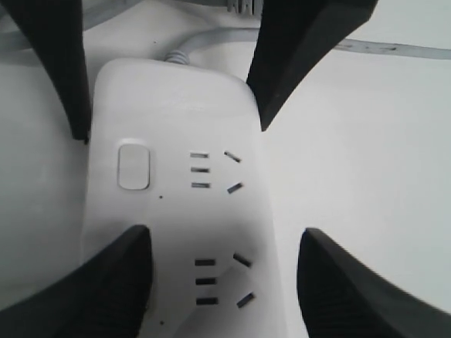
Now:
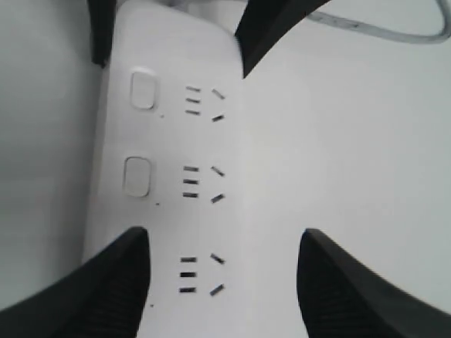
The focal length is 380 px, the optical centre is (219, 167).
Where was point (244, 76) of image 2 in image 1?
[263, 127]
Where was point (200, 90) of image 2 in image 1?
[208, 155]
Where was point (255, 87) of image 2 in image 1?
[280, 137]
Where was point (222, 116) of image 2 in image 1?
[239, 186]
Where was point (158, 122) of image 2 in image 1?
[154, 205]
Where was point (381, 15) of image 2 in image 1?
[422, 33]
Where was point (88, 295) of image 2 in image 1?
on the gripper
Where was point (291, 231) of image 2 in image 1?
hidden
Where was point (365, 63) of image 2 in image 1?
[412, 90]
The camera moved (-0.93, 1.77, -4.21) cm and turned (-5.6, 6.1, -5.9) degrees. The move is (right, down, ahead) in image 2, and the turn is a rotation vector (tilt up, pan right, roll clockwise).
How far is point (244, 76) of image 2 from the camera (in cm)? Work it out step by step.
In image 1: (263, 127)
Lens distortion: small
Without the rotation = (263, 127) rotated by (5.6, -6.1, 5.9) degrees = (229, 92)
Disparity in y = 92 − 76 = 16 px
Pixels from centre = 92 − 167 = -75 px
Depth = (focal length × move down − pixels from centre × move ahead) ÷ disparity = (380 × 1.77 − (-75) × (-4.21)) ÷ 16 = (672.6 − 315.75) ÷ 16 = 356.85 ÷ 16 = 22.3 cm
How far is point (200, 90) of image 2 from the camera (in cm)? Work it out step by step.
In image 1: (208, 155)
Lens distortion: small
Without the rotation = (208, 155) rotated by (5.6, -6.1, 5.9) degrees = (170, 114)
Disparity in x = 170 − 200 = -30 px
Pixels from centre = 170 − 219 = -49 px
Depth = (focal length × move right − pixels from centre × move ahead) ÷ disparity = (380 × (-0.93) − (-49) × (-4.21)) ÷ (-30) = (-353.4 − 206.29) ÷ (-30) = -559.69 ÷ (-30) = 18.7 cm
